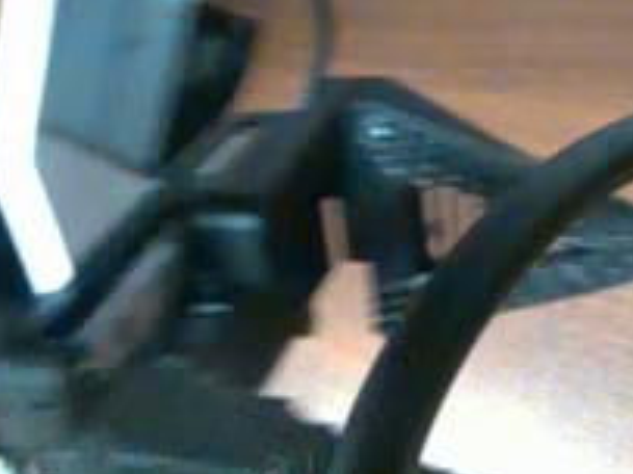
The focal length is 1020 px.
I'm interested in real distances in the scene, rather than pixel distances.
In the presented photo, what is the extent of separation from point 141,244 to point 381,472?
0.12m

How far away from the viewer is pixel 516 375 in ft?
1.61

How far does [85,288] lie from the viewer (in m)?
0.19

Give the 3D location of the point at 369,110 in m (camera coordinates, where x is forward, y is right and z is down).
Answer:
(0.240, 0.013, -0.030)

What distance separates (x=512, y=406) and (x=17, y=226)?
347 millimetres

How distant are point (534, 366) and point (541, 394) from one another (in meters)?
0.01

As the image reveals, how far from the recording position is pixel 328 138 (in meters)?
0.24

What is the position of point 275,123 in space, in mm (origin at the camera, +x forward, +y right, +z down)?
(232, -9, -26)

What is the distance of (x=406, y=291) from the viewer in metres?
0.25

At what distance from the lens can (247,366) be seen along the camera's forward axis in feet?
0.73

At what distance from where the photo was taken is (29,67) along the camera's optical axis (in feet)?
0.56

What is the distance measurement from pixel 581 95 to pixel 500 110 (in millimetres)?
54

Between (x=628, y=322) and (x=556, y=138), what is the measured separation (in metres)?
0.10

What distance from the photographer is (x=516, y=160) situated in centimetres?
23.2

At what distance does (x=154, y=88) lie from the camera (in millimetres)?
165

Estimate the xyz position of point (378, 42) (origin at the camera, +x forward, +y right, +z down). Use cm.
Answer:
(64.4, 4.1, -12.6)

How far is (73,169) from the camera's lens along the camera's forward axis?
18.1cm
